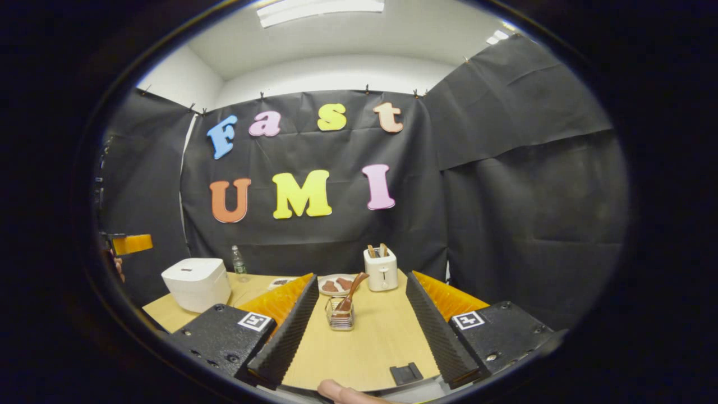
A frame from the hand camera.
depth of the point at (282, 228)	38.2 inches
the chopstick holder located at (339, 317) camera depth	16.4 inches
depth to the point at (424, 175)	42.5 inches
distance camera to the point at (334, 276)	33.2 inches
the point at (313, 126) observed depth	41.6 inches
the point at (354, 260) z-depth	39.5 inches
